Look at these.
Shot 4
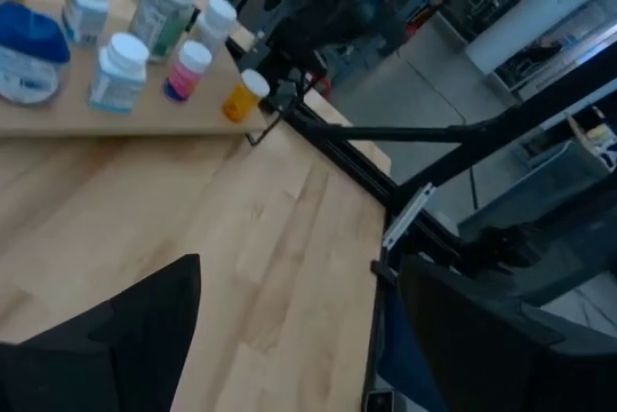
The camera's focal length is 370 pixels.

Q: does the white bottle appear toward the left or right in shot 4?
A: left
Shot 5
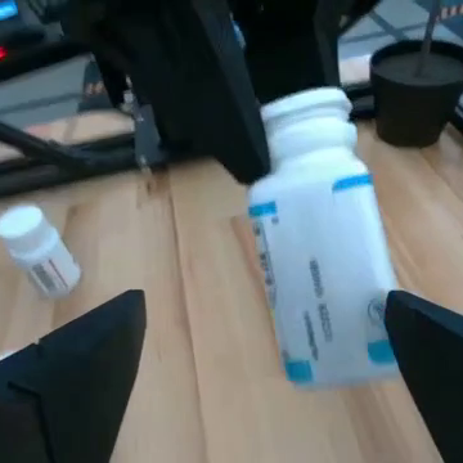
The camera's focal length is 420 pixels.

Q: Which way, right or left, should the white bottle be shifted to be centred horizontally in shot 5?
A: left
